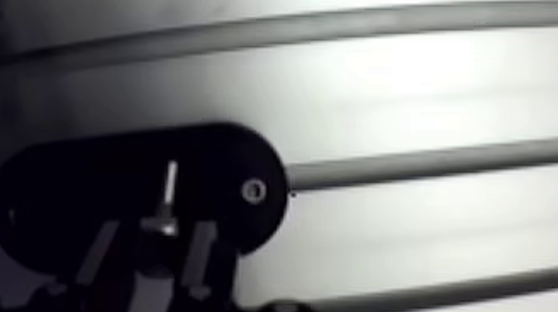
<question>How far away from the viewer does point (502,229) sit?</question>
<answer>22.5cm</answer>
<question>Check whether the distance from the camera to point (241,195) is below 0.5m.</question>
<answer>Yes</answer>
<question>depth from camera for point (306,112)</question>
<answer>21.5cm</answer>
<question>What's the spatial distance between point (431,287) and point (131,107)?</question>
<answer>12.6cm</answer>
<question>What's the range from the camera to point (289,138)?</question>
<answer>21.6cm</answer>
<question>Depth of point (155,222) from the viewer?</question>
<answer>17.1cm</answer>
